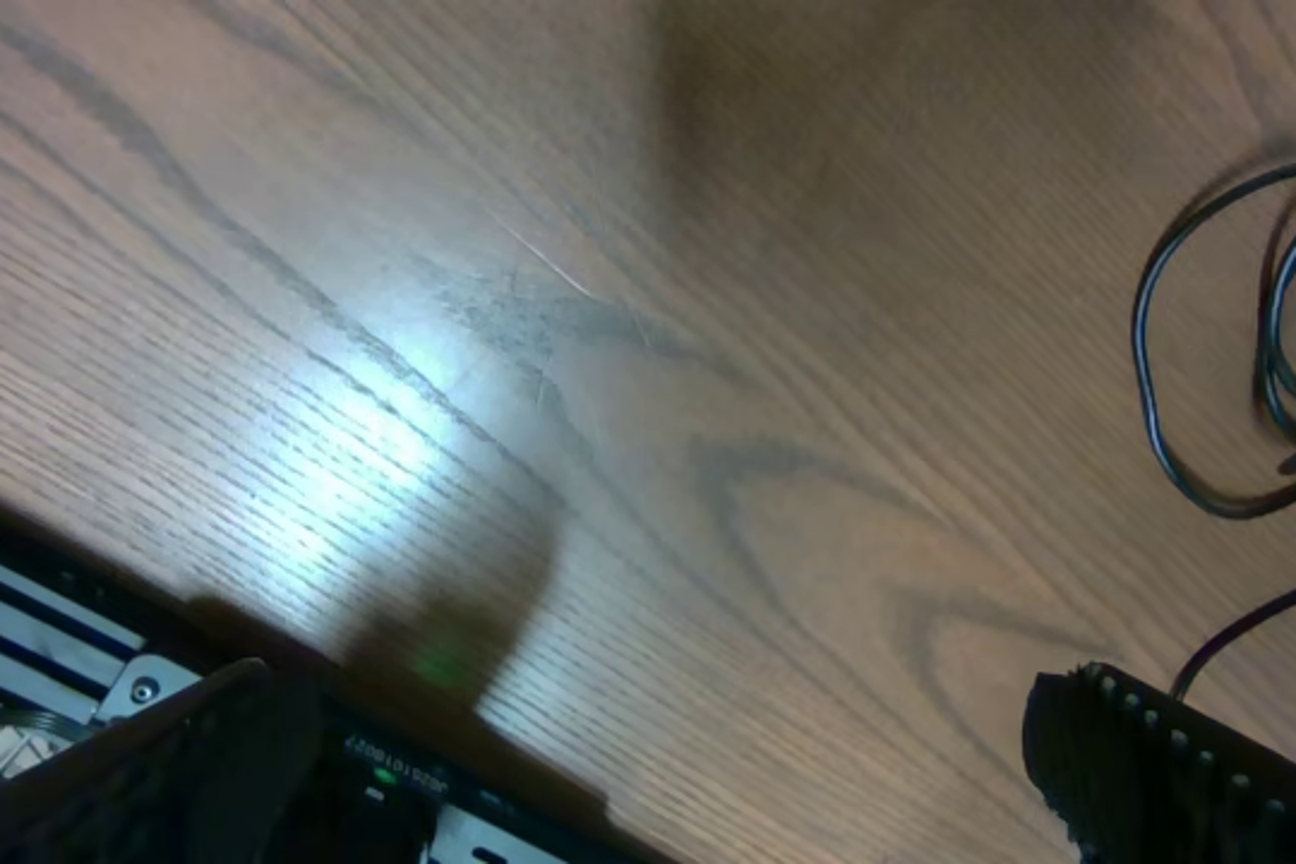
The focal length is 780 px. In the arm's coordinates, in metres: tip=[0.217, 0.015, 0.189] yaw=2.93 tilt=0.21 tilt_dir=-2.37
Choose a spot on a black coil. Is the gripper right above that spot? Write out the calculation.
Black coil: at (1146, 361)
Where the gripper would land: (609, 372)
Gap right in the image ≈ 0.209 m
Gap up in the image ≈ 0.003 m
Image right, in the arm's axes = (cos(yaw), sin(yaw)) = (cos(2.93), sin(2.93)) = (-0.978, 0.210)
Image up, in the arm's axes = (-sin(yaw), cos(yaw)) = (-0.210, -0.978)
Move = gap right × image right + gap up × image up = 0.209 × (-0.978, 0.210) + 0.003 × (-0.210, -0.978) = (-0.205, 0.041) m
Goal = tip + move = (0.217, 0.015) + (-0.205, 0.041) = (0.012, 0.056) m
Distance to move = √((-0.205)² + 0.041²) = 0.209 m
Lined up (within 0.02 m)? 0.209 ≥ 0.02, so no
